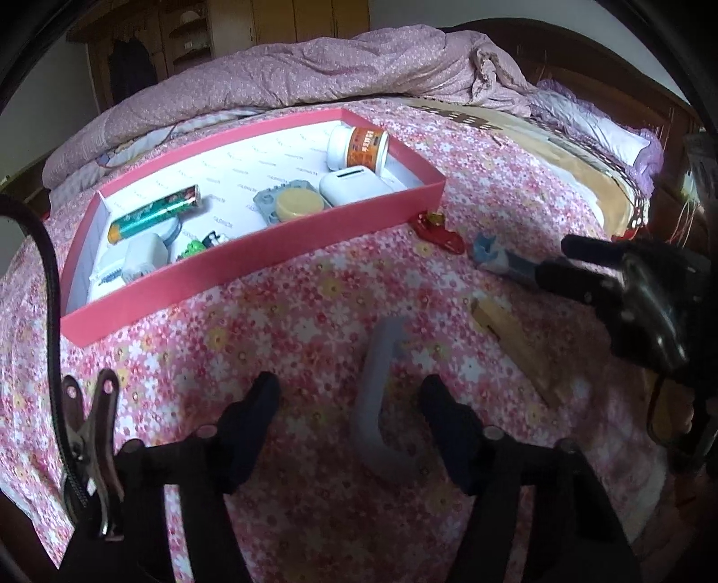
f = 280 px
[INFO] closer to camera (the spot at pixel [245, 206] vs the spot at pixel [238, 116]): spot at pixel [245, 206]
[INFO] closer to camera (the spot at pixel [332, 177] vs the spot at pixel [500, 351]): spot at pixel [500, 351]
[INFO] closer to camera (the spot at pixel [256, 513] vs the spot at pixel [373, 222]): spot at pixel [256, 513]
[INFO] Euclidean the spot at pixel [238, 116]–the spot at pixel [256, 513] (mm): 817
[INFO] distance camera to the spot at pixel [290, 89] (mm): 546
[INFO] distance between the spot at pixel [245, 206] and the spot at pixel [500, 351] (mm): 198
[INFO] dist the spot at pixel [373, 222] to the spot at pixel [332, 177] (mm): 45
